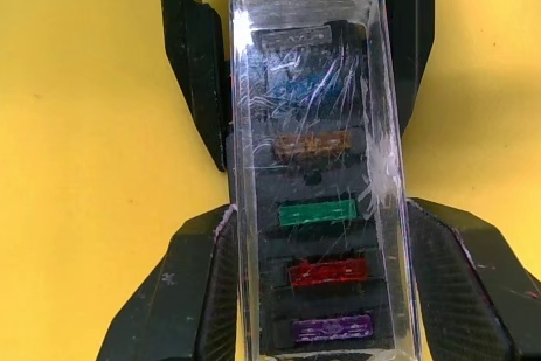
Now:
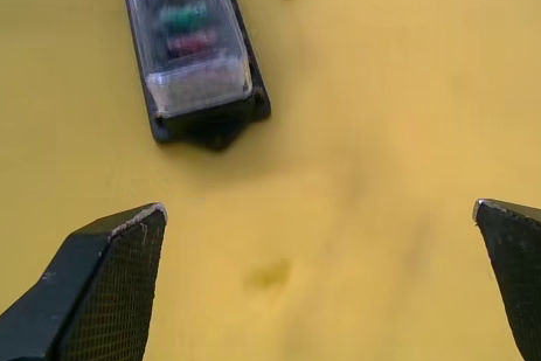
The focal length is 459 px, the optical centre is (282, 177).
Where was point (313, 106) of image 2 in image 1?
hidden
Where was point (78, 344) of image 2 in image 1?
on the gripper
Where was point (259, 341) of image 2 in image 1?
out of view
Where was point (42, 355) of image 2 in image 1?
on the gripper
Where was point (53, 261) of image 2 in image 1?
on the gripper
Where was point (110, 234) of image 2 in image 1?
on the gripper
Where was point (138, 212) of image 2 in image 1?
on the gripper
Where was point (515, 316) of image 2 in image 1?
on the gripper
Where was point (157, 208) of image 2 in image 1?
on the gripper
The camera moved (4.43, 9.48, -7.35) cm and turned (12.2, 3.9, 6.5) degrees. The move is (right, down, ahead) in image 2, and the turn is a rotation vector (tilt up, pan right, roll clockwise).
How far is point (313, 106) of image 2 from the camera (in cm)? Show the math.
Same point in image 1: hidden, so can't triangulate
Depth by eye ≈ 20.1 cm
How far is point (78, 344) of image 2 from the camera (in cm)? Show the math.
Same point in image 1: it moves with the camera, so can't triangulate
Depth by eye ≈ 6.1 cm
